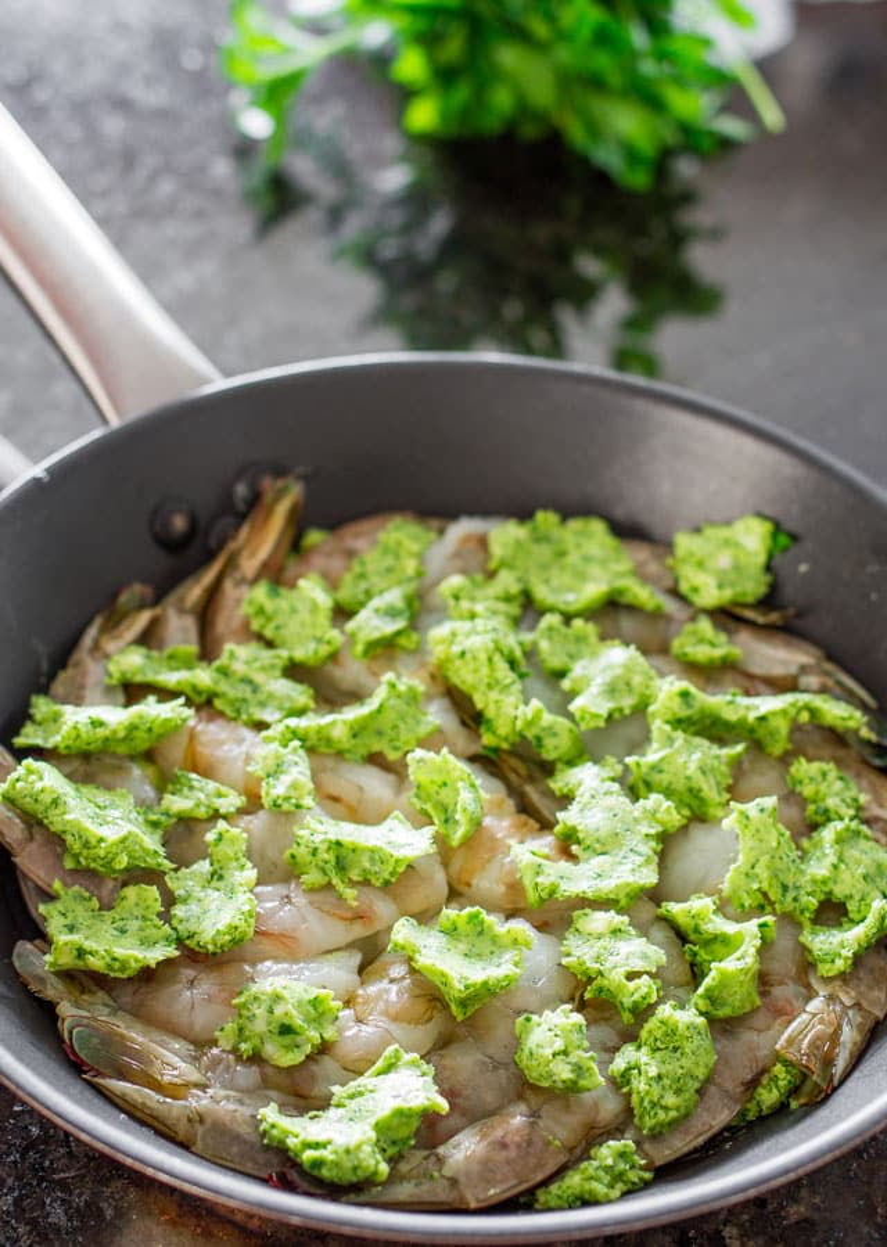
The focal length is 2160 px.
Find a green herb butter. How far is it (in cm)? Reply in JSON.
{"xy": [359, 1121], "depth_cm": 52.5}
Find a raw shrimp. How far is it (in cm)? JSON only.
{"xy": [218, 985], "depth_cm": 56.2}
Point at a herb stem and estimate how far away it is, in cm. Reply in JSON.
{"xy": [760, 96], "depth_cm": 98.0}
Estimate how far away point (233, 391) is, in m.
0.68
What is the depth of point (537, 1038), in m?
0.55
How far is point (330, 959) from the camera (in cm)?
57.2
